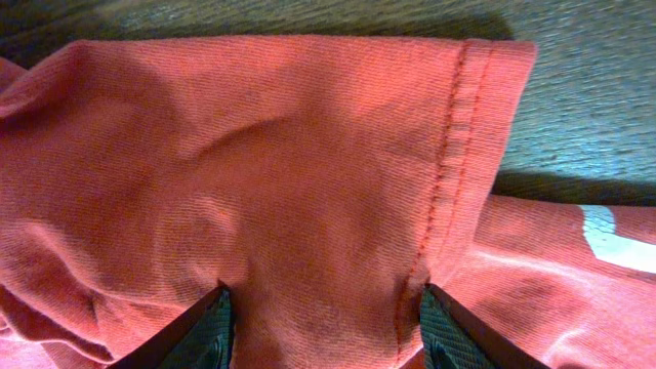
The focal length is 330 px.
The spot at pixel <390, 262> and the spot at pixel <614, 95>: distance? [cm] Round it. 7 cm.
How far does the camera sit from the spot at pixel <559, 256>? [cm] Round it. 10 cm.
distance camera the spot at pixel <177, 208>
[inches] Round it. 4 in.
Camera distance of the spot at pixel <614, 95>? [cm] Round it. 8 cm.
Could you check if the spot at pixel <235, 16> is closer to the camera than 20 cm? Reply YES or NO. YES.
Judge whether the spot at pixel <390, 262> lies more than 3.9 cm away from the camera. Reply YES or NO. YES.
